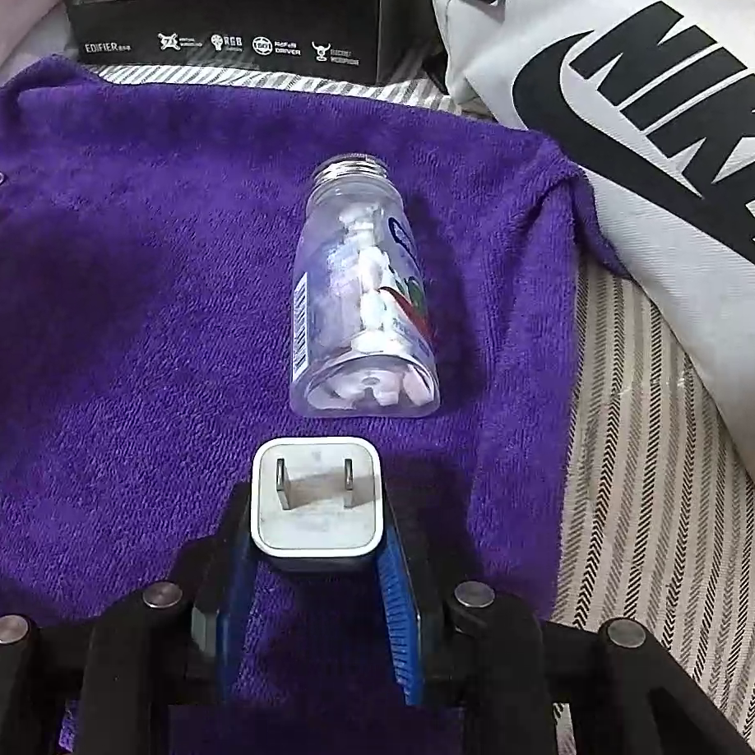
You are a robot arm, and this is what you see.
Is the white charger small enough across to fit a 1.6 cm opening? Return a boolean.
false

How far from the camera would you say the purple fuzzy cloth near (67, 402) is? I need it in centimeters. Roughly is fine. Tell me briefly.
Estimated at 15 cm.

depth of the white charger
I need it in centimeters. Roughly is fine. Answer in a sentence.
It's 10 cm away.

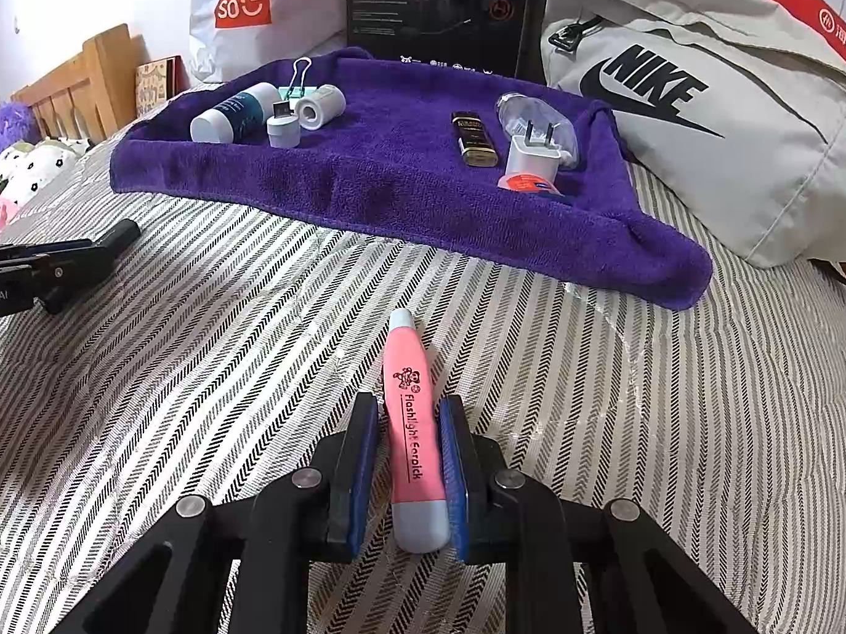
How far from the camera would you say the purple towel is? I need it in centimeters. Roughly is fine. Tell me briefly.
Estimated at 16 cm.

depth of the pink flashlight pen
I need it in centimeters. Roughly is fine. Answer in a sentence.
It's 10 cm away.

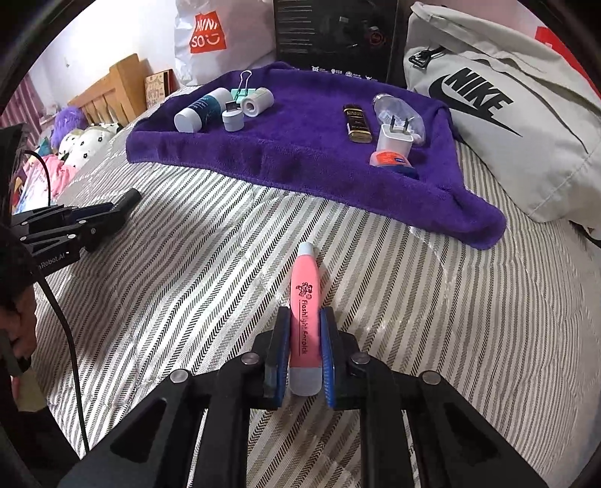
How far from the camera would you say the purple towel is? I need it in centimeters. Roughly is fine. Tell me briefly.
Estimated at 14 cm.

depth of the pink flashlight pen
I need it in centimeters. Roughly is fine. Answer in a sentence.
It's 10 cm away.

